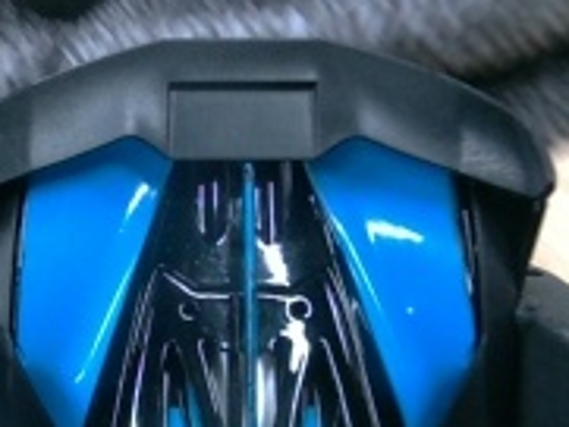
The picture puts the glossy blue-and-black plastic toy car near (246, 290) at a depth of 7.8 cm.
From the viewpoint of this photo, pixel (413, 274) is 7.8 cm away.
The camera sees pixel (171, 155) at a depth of 7.6 cm.
